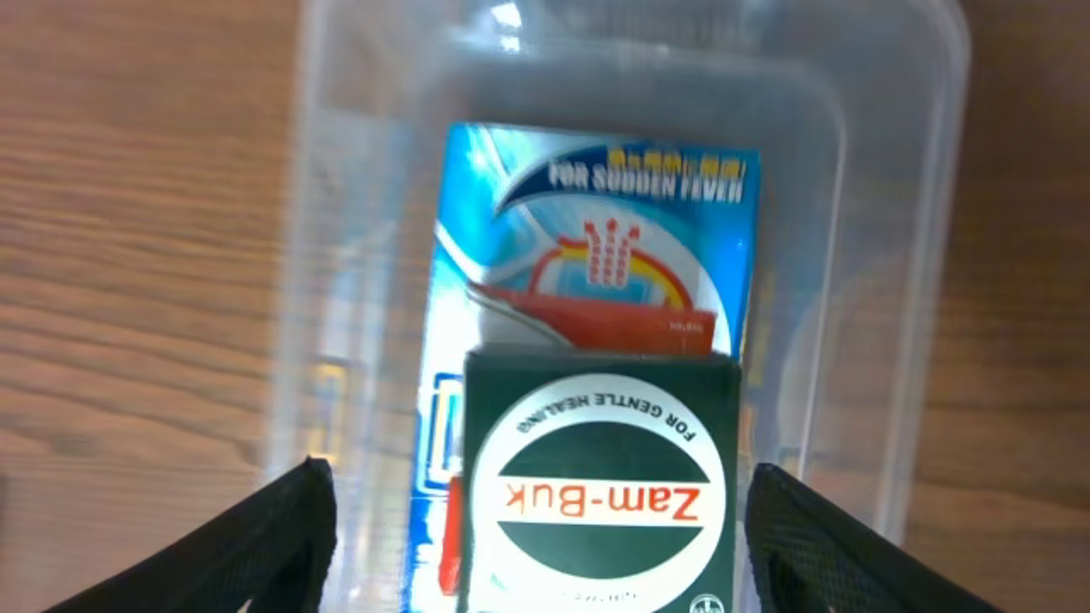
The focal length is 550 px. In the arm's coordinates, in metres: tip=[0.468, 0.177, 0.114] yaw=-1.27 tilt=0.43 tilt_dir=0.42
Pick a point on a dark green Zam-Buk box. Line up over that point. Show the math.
Dark green Zam-Buk box: pixel (603, 428)
Where the gripper would land: (546, 460)
Gap right in the picture: about 0.013 m
Gap up in the picture: about 0.008 m
Picture right, in the arm's axes = (cos(yaw), sin(yaw)) = (cos(-1.27), sin(-1.27)) = (0.296, -0.955)
Picture up, in the arm's axes = (-sin(yaw), cos(yaw)) = (0.955, 0.296)
Move = gap right * picture right + gap up * picture up = 0.013 * (0.296, -0.955) + 0.008 * (0.955, 0.296) = (0.011, -0.010) m
Goal = tip + move = (0.468, 0.177) + (0.011, -0.010) = (0.479, 0.167) m
Length of the move = sqrt(0.011^2 + (-0.010)^2) = 0.015 m
Already lined up (within 0.02 m)? 0.015 < 0.02, so yes
